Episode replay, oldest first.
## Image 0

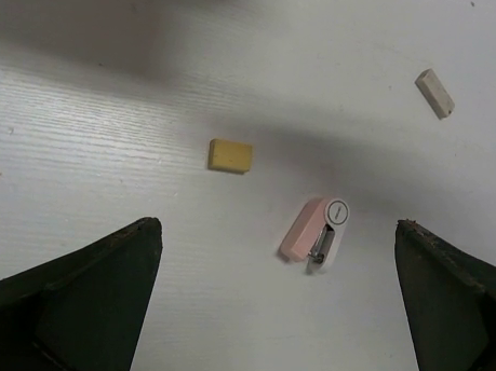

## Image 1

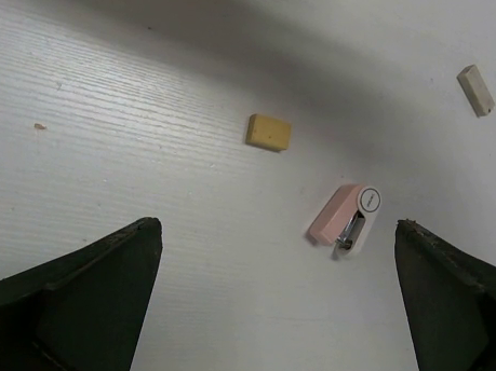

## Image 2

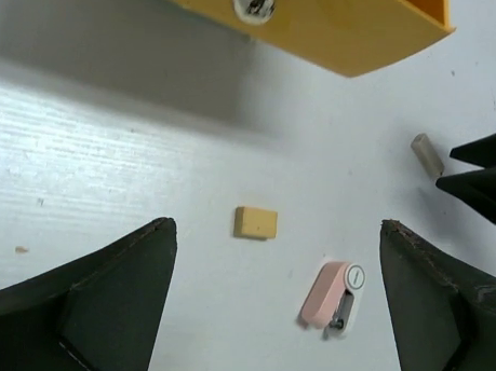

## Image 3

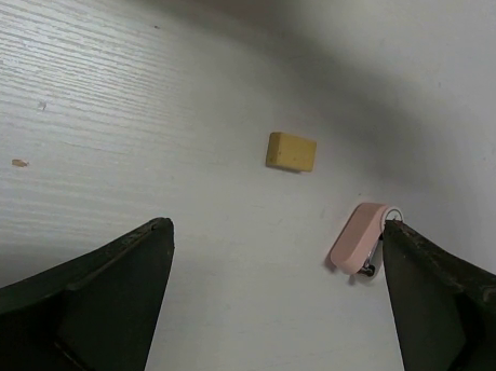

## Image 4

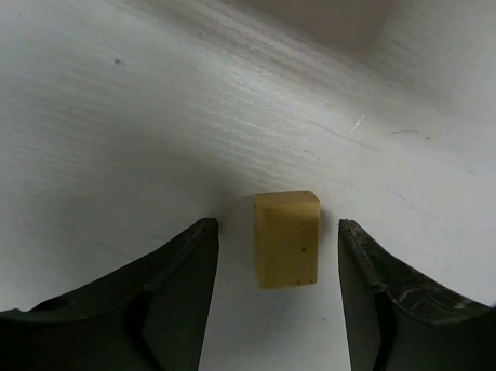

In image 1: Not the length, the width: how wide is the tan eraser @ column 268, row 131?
1.4 inches

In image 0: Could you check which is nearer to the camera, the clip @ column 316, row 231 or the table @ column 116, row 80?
the table

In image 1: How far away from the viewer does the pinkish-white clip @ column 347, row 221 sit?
14.0 inches

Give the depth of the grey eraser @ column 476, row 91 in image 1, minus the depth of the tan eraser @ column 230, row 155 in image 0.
4.5 inches

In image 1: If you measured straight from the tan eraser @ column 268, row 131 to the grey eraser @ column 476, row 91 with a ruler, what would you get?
10.0 inches

